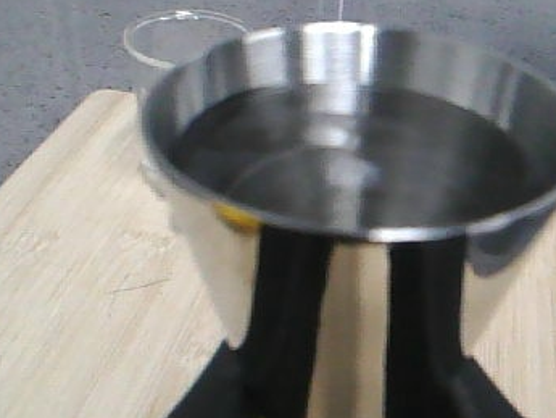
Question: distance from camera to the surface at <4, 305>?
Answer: ~28 cm.

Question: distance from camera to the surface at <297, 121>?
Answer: ~11 cm.

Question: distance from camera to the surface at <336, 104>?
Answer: ~11 cm.

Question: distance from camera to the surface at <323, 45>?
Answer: ~11 cm.

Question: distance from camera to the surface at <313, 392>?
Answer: ~9 cm.

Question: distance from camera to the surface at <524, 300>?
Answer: ~28 cm.

